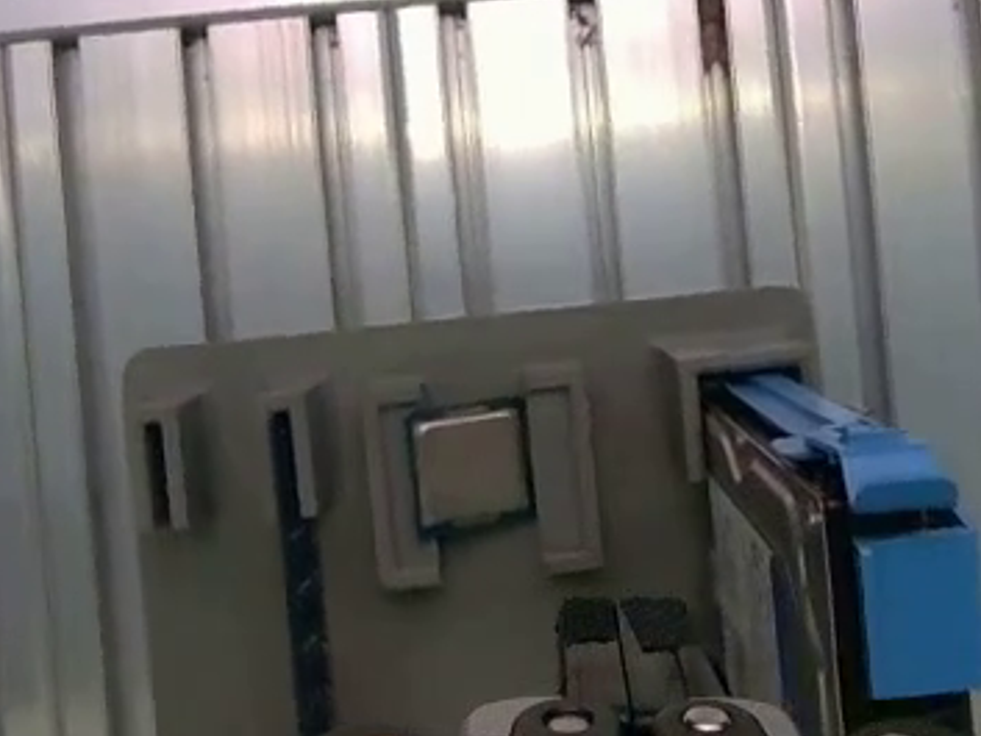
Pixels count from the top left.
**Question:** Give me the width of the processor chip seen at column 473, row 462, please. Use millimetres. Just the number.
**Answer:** 32

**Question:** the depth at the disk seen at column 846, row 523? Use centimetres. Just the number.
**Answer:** 18.3

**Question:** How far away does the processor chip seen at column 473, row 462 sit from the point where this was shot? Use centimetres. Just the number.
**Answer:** 32.0

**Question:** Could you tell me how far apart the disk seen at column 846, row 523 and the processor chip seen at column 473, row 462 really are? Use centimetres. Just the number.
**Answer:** 15.6

